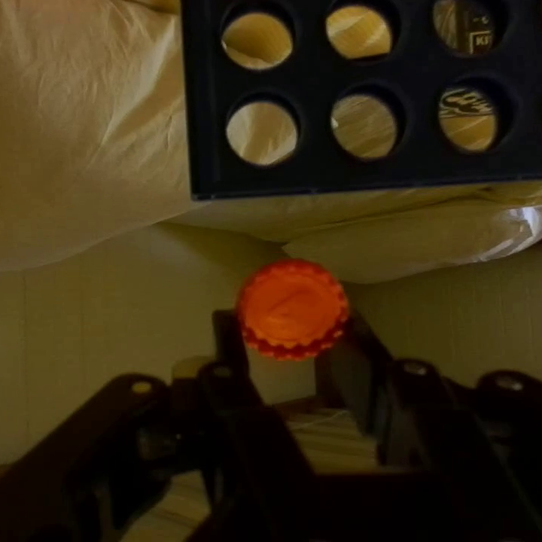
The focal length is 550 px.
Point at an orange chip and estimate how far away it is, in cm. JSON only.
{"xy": [293, 305], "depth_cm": 16.1}
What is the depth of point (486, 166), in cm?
17.9
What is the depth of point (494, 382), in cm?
12.0
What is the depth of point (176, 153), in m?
0.514
